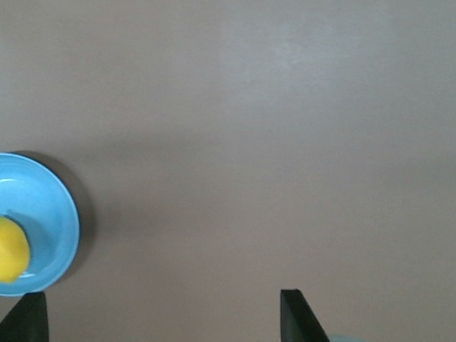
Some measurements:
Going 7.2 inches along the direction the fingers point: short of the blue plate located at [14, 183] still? Yes.
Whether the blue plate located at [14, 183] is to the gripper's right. No.
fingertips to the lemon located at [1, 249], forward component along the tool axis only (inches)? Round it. About 13 inches.
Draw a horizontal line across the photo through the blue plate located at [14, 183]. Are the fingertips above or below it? Below.
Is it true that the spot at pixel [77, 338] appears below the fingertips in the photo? Yes.
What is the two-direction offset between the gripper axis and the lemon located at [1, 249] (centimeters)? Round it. 22 centimeters to the left and 10 centimeters down.
